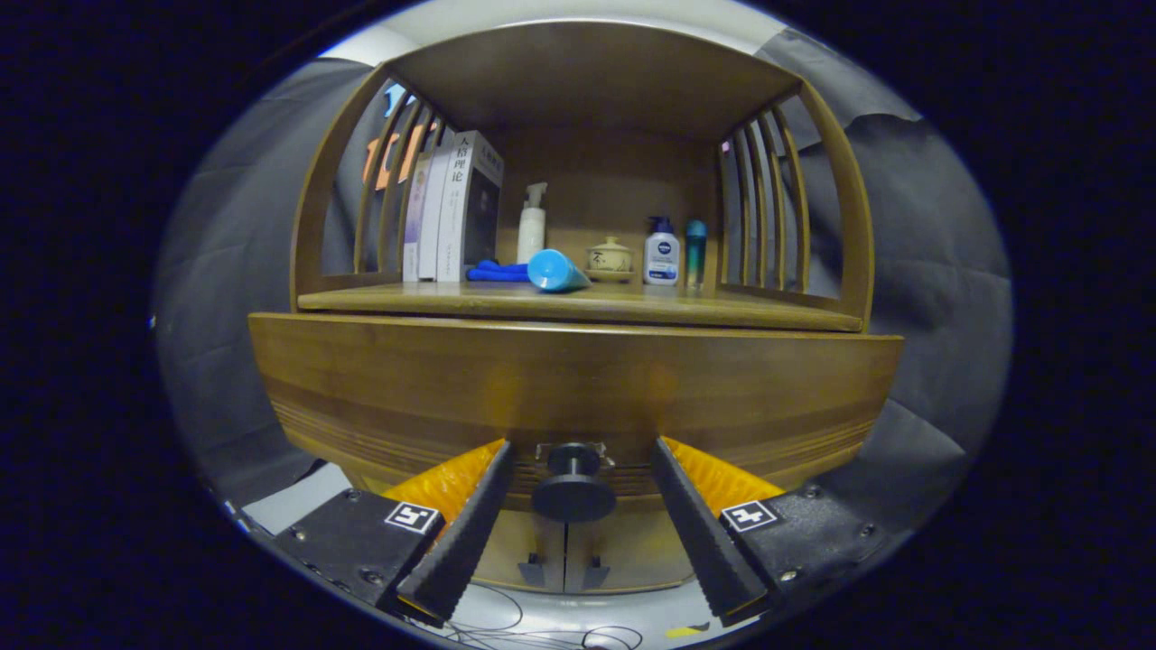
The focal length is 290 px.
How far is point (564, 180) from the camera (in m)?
0.466
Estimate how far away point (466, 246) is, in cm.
37.2
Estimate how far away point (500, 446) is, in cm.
13.5
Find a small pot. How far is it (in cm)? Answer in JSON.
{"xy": [608, 255], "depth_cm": 43.1}
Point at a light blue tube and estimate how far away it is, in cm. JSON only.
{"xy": [555, 276], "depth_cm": 19.8}
